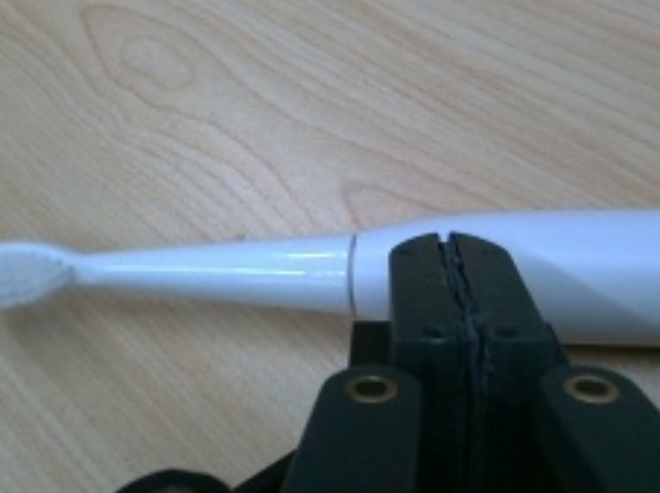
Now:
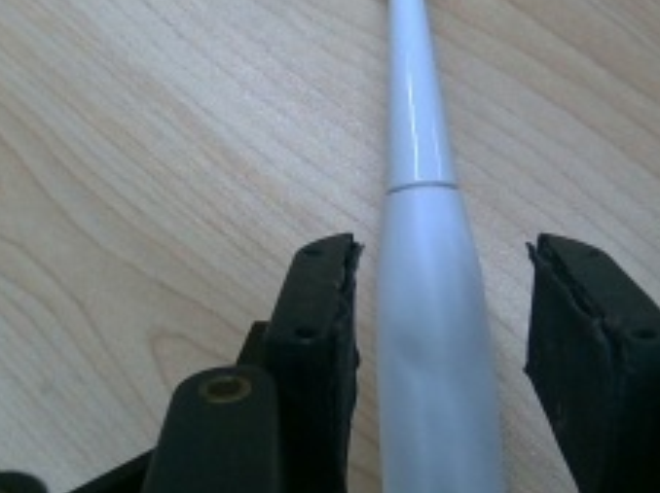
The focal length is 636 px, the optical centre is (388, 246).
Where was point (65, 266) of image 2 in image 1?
[257, 136]
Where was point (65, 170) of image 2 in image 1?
[256, 61]
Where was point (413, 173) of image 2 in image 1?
moved
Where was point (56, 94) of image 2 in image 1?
[248, 6]
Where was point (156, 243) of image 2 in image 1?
[345, 110]
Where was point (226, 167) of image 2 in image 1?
[408, 46]
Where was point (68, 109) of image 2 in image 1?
[259, 16]
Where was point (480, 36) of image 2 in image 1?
out of view
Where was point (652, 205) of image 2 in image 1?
out of view
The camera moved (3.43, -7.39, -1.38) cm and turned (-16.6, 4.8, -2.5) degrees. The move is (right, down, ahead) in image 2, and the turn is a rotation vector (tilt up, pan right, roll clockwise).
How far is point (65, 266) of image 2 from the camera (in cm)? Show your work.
In image 1: (257, 136)
Lens distortion: small
Corrected for the turn = (257, 136) rotated by (16.6, -4.8, 2.5) degrees = (193, -83)
Parallax in y = -83 - 266 = -349 px
Pixels from centre = -83 - 246 = -329 px
Depth = (focal length * move down - pixels from centre * move ahead) / parallax = (636 * (-7.39) - (-329) * (-1.38)) / (-349) = (-4700.04 - 454.02) / (-349) = -5154.06 / (-349) = 14.8 cm
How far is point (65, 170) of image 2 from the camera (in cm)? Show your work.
In image 1: (256, 61)
Lens distortion: small
Corrected for the turn = (256, 61) rotated by (16.6, -4.8, 2.5) degrees = (189, -180)
Parallax in y = -180 - 170 = -350 px
Pixels from centre = -180 - 246 = -426 px
Depth = (focal length * move down - pixels from centre * move ahead) / parallax = (636 * (-7.39) - (-426) * (-1.38)) / (-350) = (-4700.04 - 587.88) / (-350) = -5287.92 / (-350) = 15.1 cm
